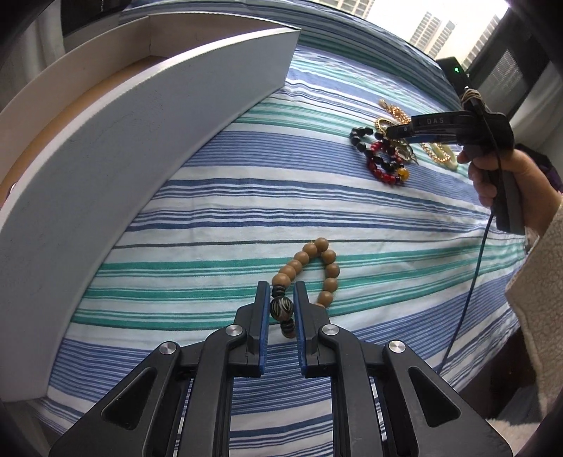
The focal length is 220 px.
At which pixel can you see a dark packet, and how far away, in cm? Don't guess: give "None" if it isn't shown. None
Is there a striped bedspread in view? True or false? true
